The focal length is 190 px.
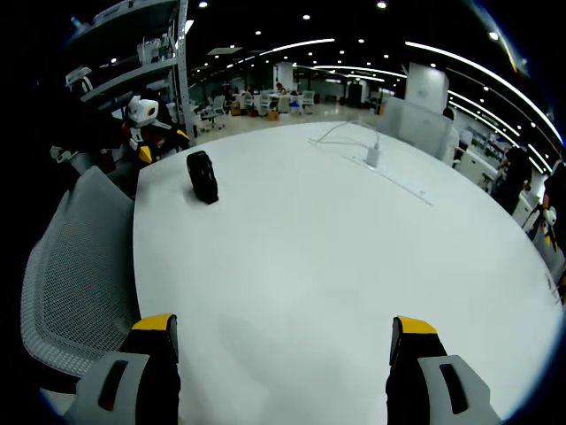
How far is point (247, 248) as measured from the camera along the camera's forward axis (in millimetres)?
252

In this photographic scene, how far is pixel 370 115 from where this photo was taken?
424.5cm

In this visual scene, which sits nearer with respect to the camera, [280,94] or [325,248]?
[325,248]

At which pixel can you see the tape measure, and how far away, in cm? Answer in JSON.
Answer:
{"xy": [202, 175], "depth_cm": 31.8}

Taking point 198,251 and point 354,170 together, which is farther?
point 354,170

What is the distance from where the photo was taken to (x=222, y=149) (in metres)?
0.550

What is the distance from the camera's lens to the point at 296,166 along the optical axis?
0.434 meters

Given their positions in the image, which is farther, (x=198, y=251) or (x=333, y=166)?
(x=333, y=166)

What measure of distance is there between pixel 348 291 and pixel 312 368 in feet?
0.323

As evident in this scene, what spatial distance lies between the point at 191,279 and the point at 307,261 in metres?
0.152

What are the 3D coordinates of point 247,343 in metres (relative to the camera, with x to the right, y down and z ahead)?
(-0.038, 0.119, 0.159)

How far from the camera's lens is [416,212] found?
31.2 cm

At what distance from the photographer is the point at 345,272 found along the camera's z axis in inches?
8.75

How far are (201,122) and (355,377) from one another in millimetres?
5322

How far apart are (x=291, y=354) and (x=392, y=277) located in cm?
15.9

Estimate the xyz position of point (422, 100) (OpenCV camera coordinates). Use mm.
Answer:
(3370, -3063, 2854)

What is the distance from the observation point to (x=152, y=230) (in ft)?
0.917

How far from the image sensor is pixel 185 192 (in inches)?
14.35

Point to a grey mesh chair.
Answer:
(72,266)
